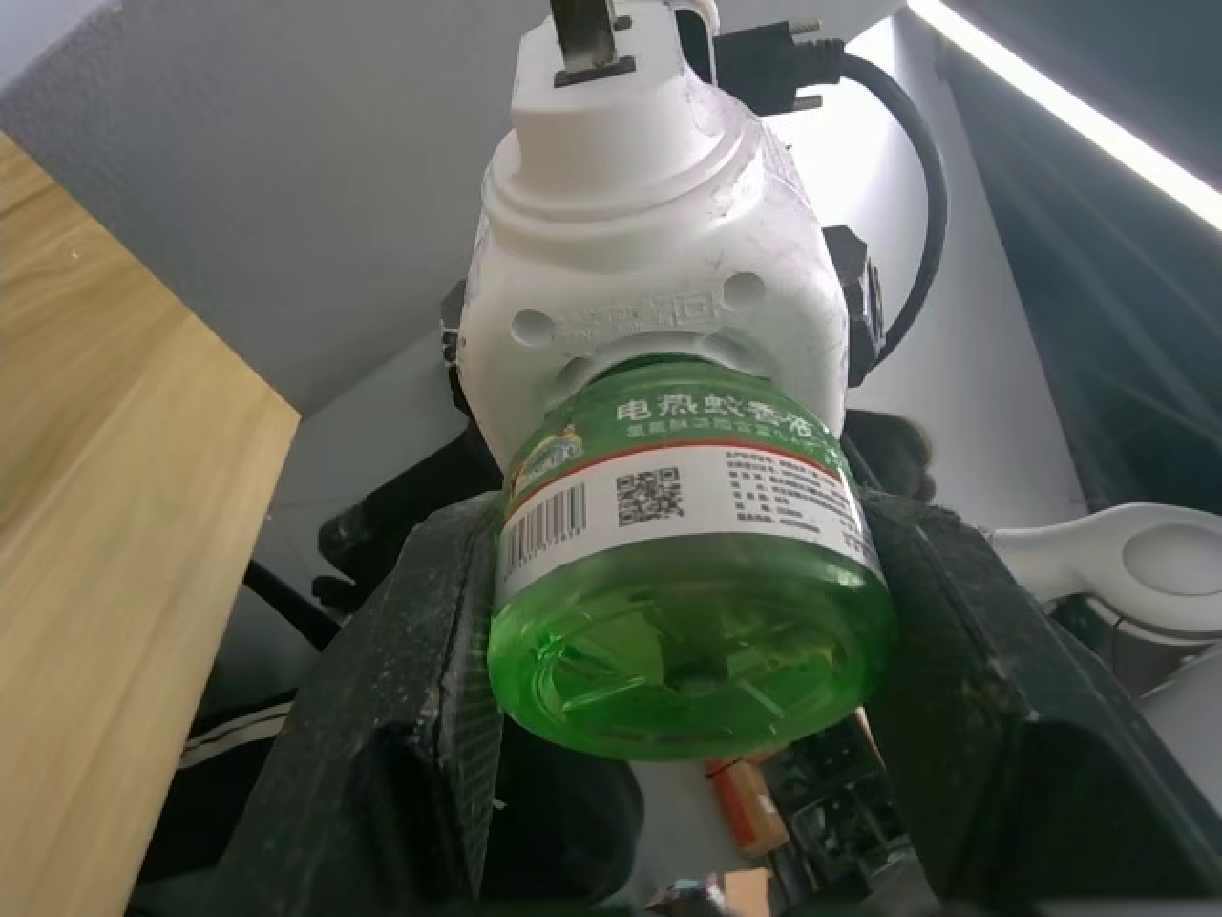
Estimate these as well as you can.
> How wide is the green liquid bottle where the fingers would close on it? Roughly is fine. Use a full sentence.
The width across the green liquid bottle works out to 0.04 m.
